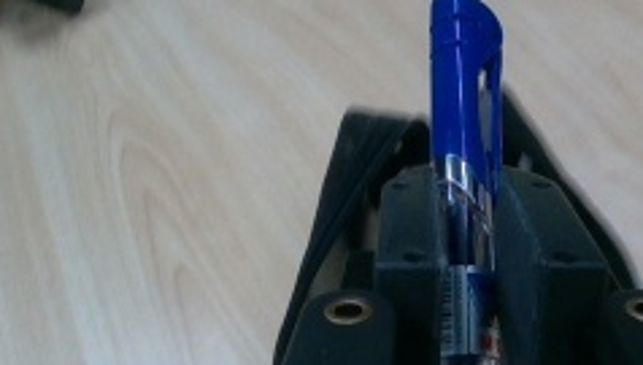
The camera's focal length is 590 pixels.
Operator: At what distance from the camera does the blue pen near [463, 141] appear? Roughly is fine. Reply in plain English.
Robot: Measured from the camera, the blue pen near [463, 141] is 12 cm away.
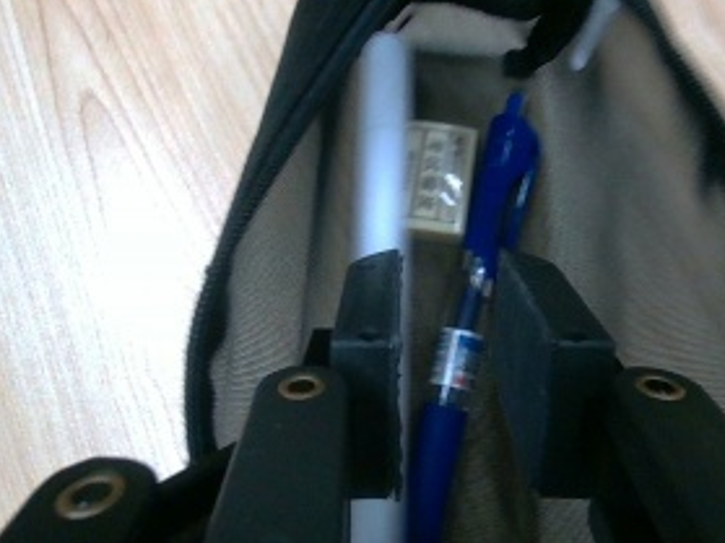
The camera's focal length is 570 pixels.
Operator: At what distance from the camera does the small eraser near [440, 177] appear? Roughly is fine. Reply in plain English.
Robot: Measured from the camera, the small eraser near [440, 177] is 16 cm away.
